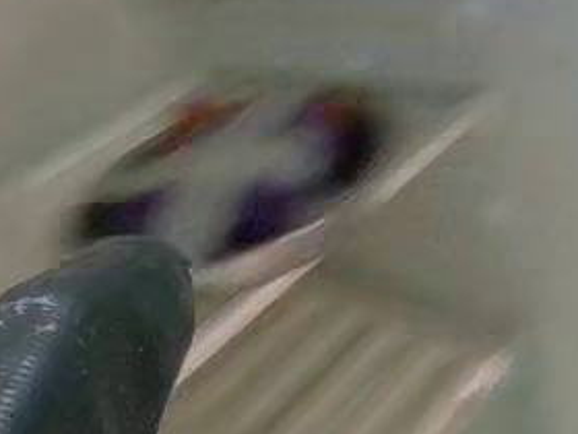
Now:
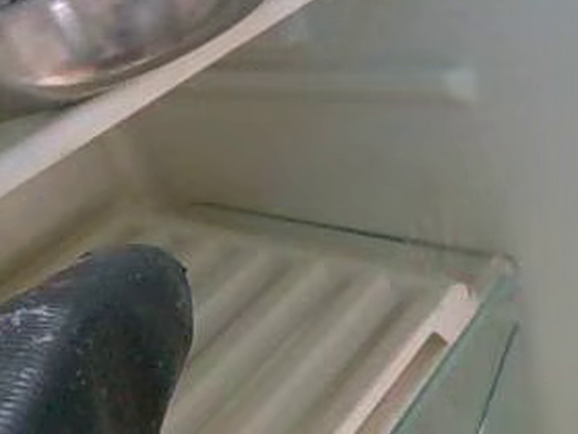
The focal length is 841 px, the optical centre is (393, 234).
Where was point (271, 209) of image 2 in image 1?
[354, 270]
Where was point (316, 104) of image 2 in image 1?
[396, 206]
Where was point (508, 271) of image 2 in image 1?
[531, 341]
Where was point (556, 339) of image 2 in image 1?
[566, 391]
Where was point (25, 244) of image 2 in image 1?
hidden
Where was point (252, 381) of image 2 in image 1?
[343, 419]
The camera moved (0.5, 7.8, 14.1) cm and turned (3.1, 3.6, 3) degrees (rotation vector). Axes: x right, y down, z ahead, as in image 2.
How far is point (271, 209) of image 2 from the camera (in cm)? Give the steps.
Same point in image 1: (354, 270)
Lens distortion: small
Corrected for the turn = (354, 270) rotated by (-3.1, -3.6, -3) degrees = (304, 319)
Parallax in y = 319 - 209 = 110 px
Pixels from centre = 319 - 234 = 85 px
Depth = (focal length · move down - pixels from centre · move ahead) / parallax = (841 · 7.8 - 85 · 14.1) / 110 = (6559.8 - 1198.5) / 110 = 5361.3 / 110 = 48.7 cm
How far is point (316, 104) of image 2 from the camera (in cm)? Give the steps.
Same point in image 1: (396, 206)
Lens distortion: small
Corrected for the turn = (396, 206) rotated by (-3.1, -3.6, -3) degrees = (343, 253)
Parallax in y = 253 - 104 = 149 px
Pixels from centre = 253 - 234 = 19 px
Depth = (focal length · move down - pixels from centre · move ahead) / parallax = (841 · 7.8 - 19 · 14.1) / 149 = (6559.8 - 267.9) / 149 = 6291.9 / 149 = 42.2 cm
